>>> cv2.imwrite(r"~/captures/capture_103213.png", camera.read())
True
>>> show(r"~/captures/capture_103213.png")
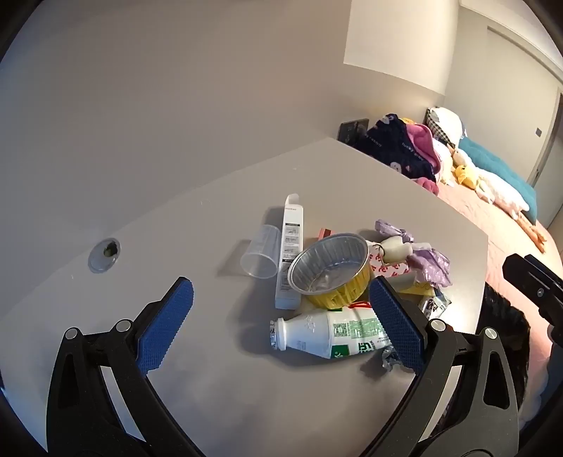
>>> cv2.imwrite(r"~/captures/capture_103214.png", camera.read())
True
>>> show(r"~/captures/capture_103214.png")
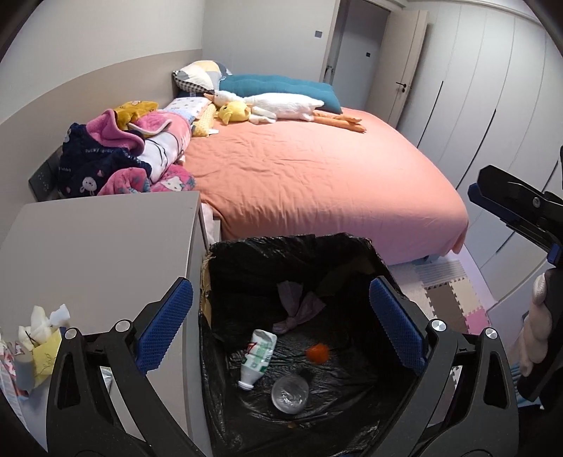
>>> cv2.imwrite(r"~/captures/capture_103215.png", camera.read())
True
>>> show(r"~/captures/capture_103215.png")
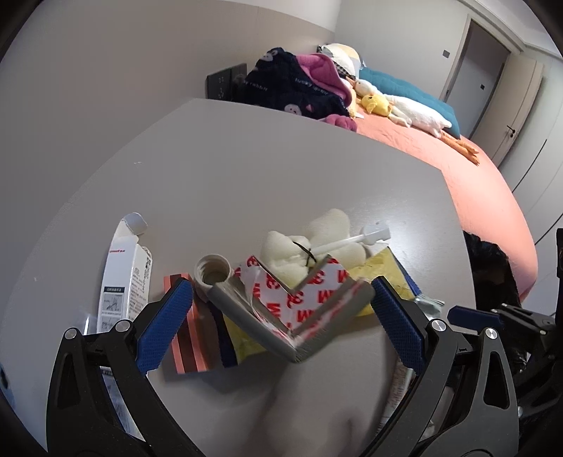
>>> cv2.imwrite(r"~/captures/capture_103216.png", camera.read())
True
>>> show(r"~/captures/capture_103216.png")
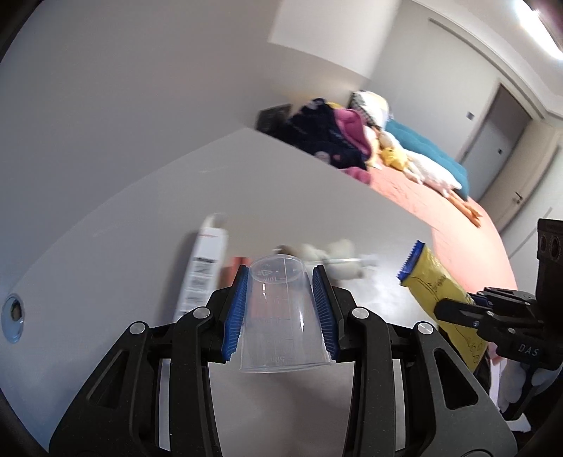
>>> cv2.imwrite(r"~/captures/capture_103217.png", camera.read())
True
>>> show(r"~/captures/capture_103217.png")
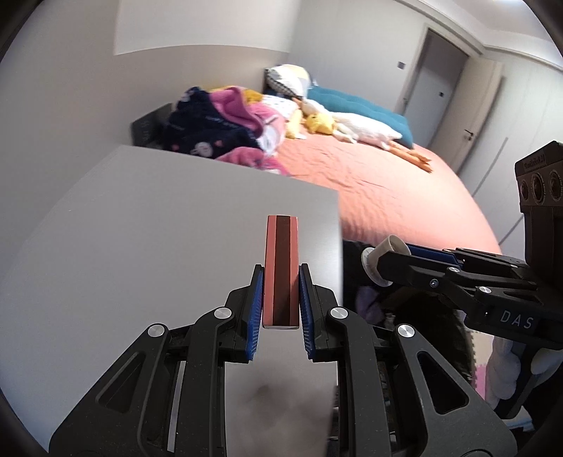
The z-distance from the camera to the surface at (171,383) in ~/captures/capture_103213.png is 15cm.
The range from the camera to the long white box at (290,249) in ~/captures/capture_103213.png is 25cm.
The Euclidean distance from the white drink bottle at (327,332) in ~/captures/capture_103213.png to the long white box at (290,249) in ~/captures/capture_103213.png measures 11cm.
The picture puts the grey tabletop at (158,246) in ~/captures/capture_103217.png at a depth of 24cm.
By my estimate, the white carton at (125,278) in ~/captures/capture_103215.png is 11cm from the camera.
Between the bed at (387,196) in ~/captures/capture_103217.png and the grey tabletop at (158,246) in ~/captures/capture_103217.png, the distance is 101cm.
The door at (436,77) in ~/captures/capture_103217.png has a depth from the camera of 249cm.
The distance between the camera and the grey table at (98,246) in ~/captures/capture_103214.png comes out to 22cm.
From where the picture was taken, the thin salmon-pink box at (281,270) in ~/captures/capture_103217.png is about 11cm away.
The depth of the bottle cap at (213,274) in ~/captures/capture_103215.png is 14cm.
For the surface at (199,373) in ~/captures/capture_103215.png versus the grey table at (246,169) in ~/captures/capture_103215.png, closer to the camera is the surface at (199,373) in ~/captures/capture_103215.png.
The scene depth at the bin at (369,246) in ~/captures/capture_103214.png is 39cm.
